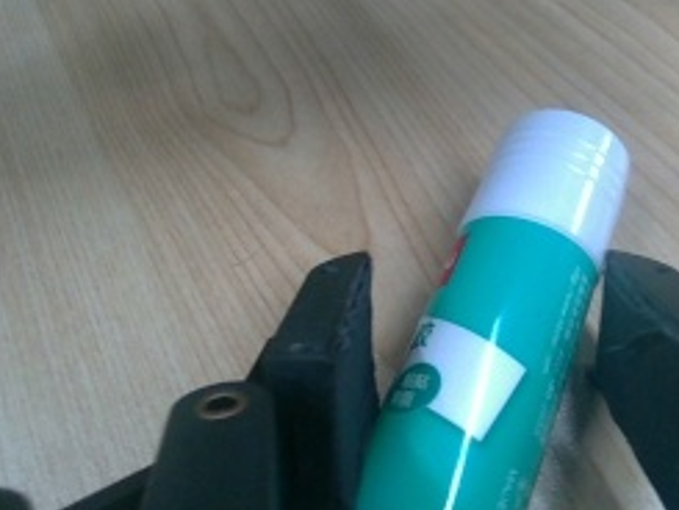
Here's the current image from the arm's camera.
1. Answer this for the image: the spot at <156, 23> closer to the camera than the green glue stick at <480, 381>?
No.
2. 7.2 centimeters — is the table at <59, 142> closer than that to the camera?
No.
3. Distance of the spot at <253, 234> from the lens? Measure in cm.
12.9 centimeters from the camera.
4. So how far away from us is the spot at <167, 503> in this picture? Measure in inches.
That's 2.2 inches.
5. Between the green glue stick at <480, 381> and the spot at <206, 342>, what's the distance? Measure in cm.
approx 6.0 centimeters
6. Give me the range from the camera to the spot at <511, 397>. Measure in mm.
Looks like 74 millimeters.
